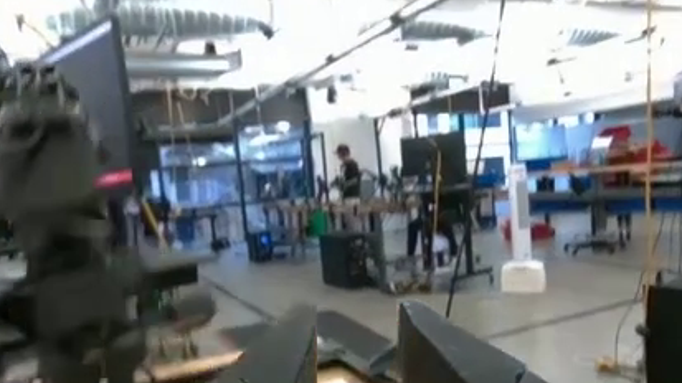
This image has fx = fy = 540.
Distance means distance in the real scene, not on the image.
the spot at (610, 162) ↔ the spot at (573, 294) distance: 3.6 ft
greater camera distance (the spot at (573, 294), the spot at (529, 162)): the spot at (529, 162)
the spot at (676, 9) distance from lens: 15.5 ft
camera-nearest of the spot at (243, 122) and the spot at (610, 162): the spot at (610, 162)
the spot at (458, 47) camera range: 18.8 ft
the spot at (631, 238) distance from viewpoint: 17.5 ft
